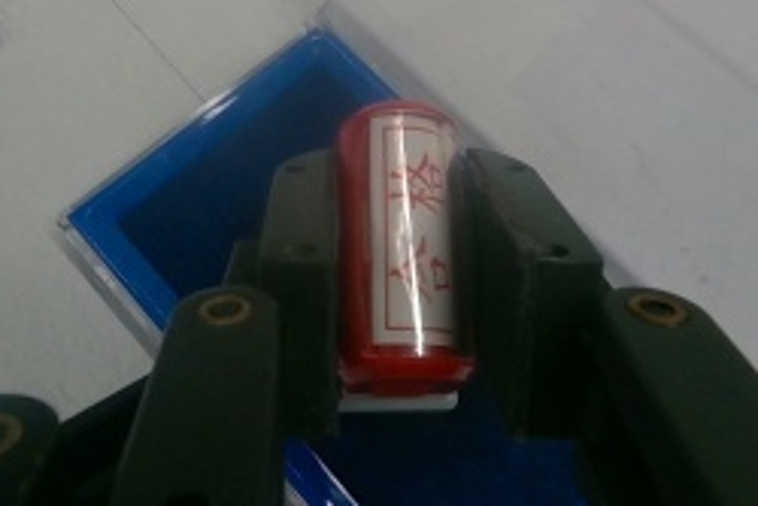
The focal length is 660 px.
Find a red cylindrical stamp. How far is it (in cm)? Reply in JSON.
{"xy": [407, 359], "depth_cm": 8.9}
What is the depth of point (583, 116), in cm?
19.3
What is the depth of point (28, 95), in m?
0.18
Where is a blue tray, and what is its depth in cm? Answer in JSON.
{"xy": [435, 471], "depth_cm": 14.1}
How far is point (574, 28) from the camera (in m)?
0.20
